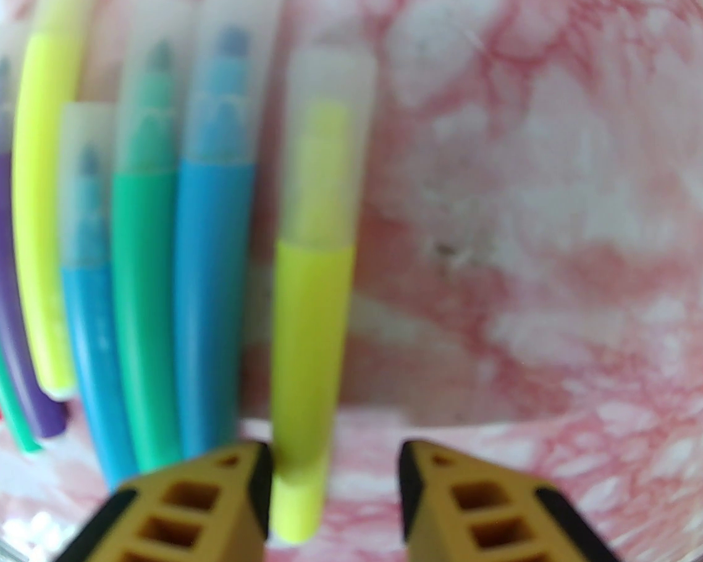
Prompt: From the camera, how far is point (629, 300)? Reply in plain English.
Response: The camera is 9 centimetres from point (629, 300).

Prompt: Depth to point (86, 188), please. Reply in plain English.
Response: Depth: 7 centimetres.

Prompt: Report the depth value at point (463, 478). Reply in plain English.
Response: Around 7 centimetres.

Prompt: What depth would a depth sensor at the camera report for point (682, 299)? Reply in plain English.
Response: 9 centimetres or so.

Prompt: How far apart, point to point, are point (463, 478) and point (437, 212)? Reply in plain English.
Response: Around 5 centimetres, point to point.

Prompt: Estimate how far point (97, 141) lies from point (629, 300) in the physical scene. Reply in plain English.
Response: The distance is about 13 centimetres.

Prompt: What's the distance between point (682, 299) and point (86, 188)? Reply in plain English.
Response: Around 16 centimetres, point to point.

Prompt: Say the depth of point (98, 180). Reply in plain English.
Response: It's 7 centimetres away.

